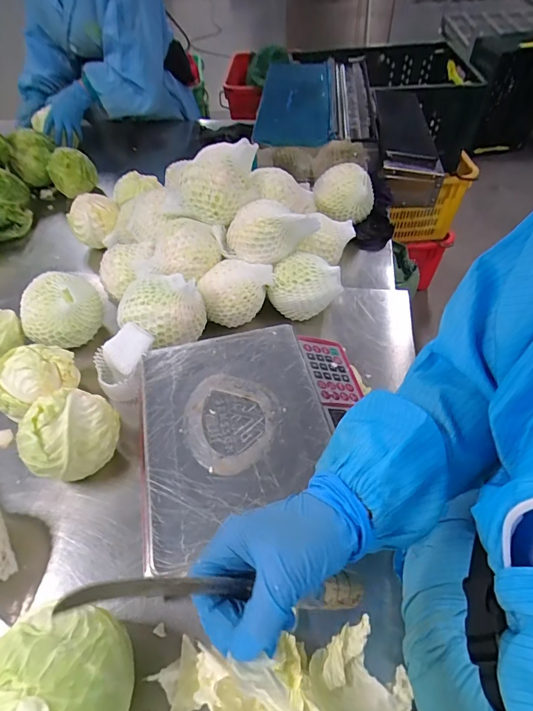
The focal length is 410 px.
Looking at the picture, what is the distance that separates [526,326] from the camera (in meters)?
0.26

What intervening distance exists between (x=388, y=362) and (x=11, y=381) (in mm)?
592

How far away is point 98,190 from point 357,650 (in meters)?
1.20

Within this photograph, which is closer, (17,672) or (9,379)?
(17,672)

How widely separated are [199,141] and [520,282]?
131.6 centimetres

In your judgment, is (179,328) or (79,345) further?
(79,345)

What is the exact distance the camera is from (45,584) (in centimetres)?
51.4

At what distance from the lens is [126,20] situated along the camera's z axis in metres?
0.99

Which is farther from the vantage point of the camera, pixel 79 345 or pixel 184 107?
pixel 184 107

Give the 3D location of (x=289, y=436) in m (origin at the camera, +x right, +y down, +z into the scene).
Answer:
(0.028, 0.098, 0.490)

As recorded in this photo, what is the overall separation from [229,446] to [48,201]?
1.05 meters

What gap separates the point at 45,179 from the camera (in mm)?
1157

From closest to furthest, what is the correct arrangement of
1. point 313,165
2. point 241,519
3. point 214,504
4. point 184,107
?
point 241,519 < point 214,504 < point 313,165 < point 184,107

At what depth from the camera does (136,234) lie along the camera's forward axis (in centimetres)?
78.9

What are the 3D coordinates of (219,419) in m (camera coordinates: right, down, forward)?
(-0.058, 0.080, 0.509)

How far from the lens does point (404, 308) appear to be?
835mm

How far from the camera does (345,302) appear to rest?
83.2 centimetres

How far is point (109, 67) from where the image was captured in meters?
1.16

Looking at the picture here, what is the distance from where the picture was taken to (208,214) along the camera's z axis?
2.387 feet

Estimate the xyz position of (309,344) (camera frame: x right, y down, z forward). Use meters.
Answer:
(0.068, -0.017, 0.645)

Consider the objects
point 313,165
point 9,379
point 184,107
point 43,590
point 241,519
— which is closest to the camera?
point 241,519

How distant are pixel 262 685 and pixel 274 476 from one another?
23.9 cm

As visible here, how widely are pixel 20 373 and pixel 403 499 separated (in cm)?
55.2
